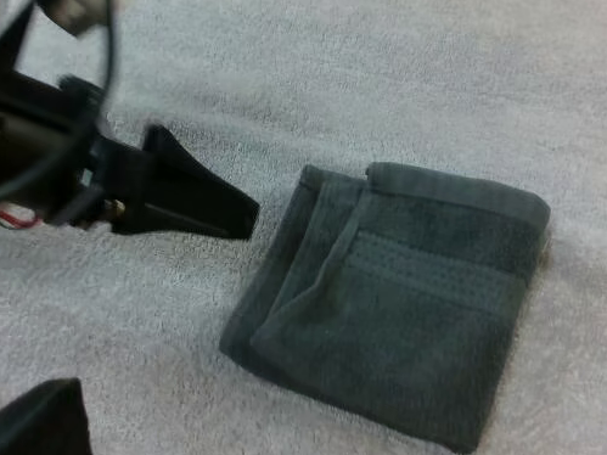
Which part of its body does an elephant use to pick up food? Its trunk
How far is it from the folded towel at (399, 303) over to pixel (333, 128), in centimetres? 14.2cm.
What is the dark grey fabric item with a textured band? It is a folded towel.
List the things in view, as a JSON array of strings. ["folded dark grey towel", "black gripper", "light fuzzy fabric surface"]
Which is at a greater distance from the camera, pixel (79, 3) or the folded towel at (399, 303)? The folded towel at (399, 303).
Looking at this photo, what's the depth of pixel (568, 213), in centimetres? 43.8cm.
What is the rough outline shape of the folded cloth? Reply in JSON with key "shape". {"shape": "four-sided"}
